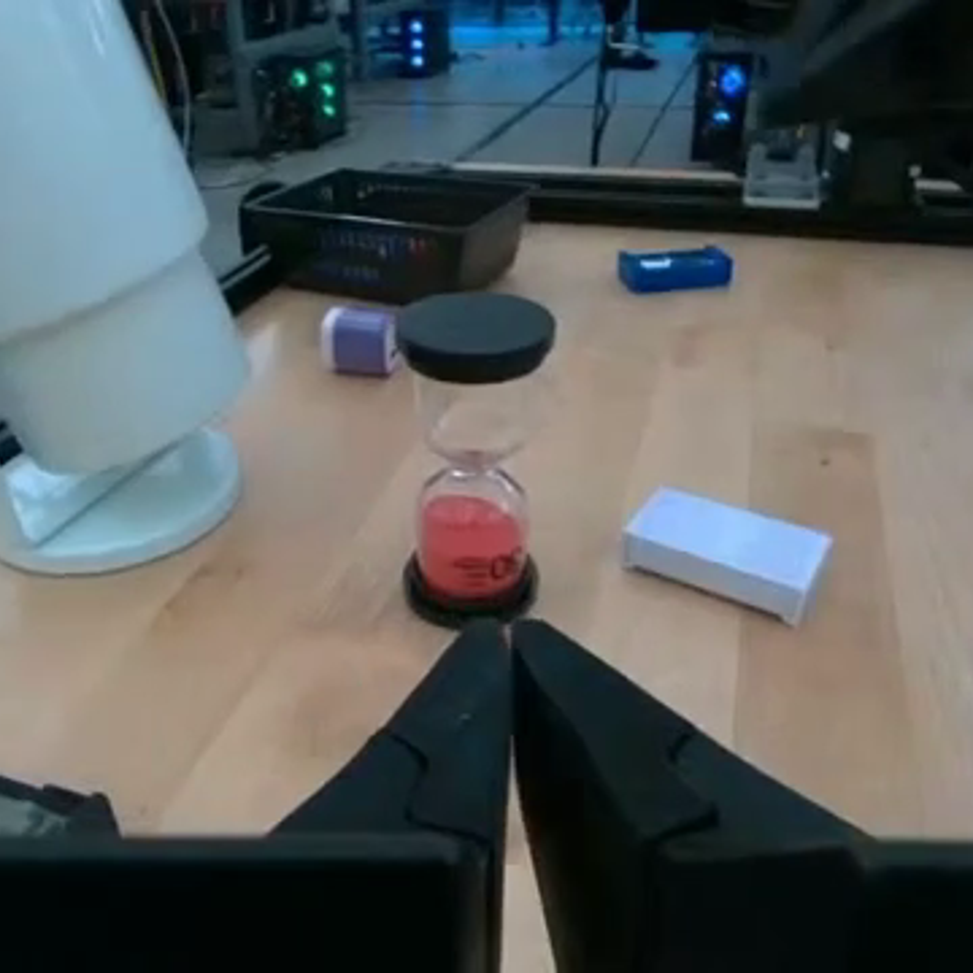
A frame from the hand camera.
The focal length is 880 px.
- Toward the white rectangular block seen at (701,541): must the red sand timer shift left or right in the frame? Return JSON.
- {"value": "right"}
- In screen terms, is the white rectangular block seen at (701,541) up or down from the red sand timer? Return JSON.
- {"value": "down"}
